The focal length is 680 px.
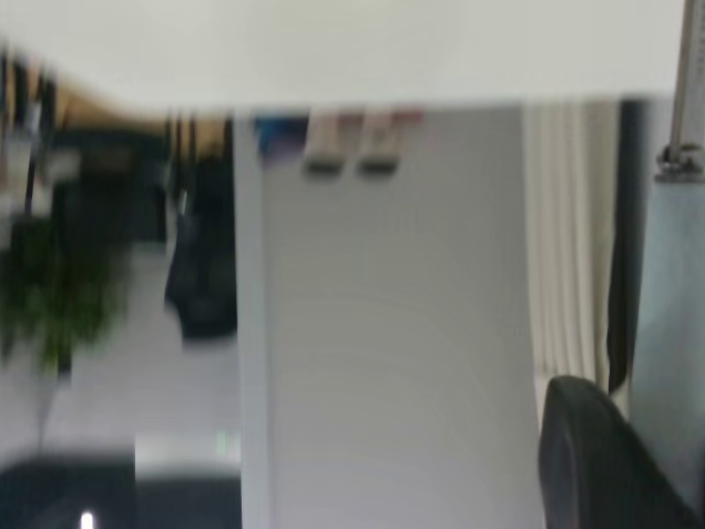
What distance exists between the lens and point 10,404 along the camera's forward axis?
267.0cm

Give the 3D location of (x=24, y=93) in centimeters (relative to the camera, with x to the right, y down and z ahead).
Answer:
(-83.0, -43.4, 175.5)

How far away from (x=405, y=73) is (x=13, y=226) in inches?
86.45

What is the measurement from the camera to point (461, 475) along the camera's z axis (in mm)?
1311

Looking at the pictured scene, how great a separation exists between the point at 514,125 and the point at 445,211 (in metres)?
0.203

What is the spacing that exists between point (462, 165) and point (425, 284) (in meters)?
0.237

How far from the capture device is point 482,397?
1.304 m

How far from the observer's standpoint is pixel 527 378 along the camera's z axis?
1295mm

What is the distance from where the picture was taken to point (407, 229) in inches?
51.29

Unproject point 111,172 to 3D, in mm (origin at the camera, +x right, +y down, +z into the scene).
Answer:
(-717, -274, 2048)

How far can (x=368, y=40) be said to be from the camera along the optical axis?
1.310ft

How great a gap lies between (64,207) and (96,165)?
0.563ft

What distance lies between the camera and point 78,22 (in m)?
0.355

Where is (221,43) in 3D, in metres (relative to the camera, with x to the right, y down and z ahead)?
(-0.075, -0.127, 0.394)

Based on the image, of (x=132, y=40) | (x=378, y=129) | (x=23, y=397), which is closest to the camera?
(x=132, y=40)

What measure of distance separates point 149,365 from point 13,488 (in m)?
0.693

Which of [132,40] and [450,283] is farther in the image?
[450,283]

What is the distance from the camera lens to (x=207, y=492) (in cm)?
251.1

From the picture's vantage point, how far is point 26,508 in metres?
2.500

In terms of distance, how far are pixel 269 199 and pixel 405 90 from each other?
86.9 centimetres

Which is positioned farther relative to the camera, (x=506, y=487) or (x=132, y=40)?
(x=506, y=487)

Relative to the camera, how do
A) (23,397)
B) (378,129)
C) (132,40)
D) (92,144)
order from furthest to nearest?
(23,397)
(92,144)
(378,129)
(132,40)
